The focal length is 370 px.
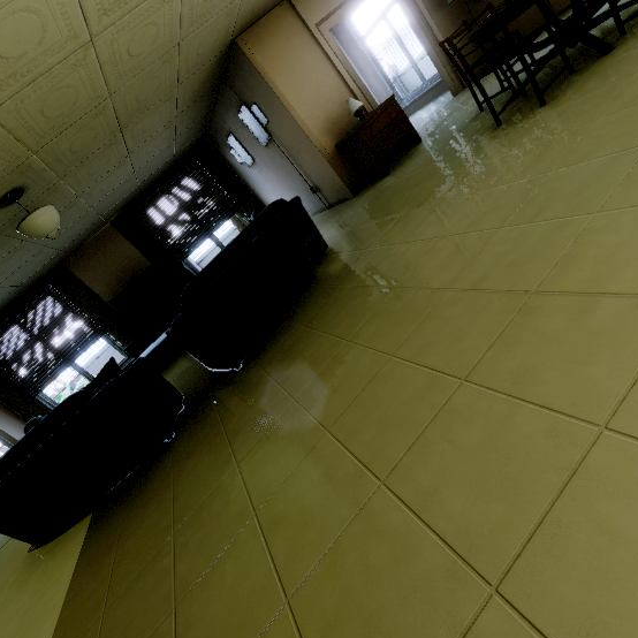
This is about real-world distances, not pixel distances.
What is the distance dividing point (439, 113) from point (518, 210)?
210 inches

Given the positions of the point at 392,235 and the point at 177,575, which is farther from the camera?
the point at 392,235

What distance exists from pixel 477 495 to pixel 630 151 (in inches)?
73.1

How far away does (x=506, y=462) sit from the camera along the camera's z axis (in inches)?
43.6

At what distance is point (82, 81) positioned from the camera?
10.8 ft

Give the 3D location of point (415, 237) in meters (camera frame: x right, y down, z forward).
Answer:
(0.76, -0.64, 2.91)

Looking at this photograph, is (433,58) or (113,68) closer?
(113,68)

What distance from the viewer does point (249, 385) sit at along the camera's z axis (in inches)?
118

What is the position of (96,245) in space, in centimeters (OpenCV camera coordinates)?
(-494, -162, 803)

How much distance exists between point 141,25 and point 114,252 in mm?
5849

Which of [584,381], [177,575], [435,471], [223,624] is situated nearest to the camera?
[584,381]

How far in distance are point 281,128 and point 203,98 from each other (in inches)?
59.2

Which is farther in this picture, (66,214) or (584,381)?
(66,214)

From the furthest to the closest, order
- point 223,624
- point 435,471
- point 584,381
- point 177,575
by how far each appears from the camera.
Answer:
point 177,575, point 223,624, point 435,471, point 584,381

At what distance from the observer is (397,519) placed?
47.5 inches

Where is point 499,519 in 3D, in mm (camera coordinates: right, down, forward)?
(481, 537, 1005)

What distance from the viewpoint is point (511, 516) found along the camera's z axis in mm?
991

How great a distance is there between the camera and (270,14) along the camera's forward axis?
5249 millimetres

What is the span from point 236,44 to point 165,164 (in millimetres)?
3420

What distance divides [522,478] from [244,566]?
3.75 feet

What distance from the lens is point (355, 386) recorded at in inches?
76.4

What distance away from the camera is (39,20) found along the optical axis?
7.92ft

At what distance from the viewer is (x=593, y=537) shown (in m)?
0.85
